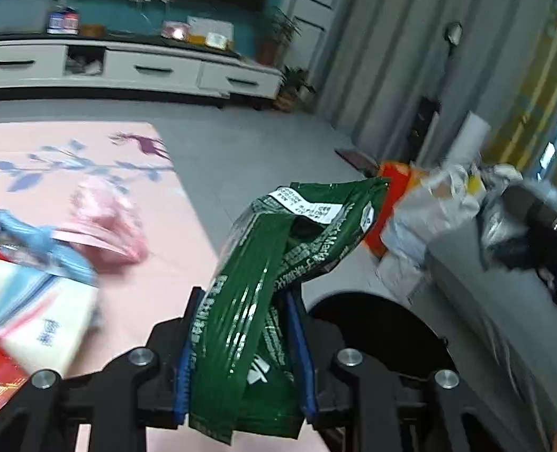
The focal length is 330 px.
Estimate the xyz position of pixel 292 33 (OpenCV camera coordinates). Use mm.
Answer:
(141, -1471, 2183)

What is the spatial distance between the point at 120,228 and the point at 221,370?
0.844 feet

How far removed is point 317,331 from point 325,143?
2225 mm

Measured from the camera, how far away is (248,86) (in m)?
2.055

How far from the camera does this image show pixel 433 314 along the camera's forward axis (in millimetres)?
762

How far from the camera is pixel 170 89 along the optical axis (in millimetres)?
1776

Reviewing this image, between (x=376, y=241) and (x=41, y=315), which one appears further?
(x=376, y=241)

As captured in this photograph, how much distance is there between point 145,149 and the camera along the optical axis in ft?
1.616

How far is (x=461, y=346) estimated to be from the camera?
67.5 centimetres

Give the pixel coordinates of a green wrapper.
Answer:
(277, 277)

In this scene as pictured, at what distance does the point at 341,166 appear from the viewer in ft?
6.360

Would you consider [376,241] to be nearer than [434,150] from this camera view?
Yes

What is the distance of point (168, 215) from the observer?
387 mm

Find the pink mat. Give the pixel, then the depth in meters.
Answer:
(55, 150), 0.404 meters

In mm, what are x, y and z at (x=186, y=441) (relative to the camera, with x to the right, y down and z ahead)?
(-62, 160, 193)

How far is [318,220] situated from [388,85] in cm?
236.2

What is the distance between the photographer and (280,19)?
2.055m

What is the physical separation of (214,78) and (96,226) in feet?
6.204

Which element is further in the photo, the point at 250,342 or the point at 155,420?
the point at 250,342
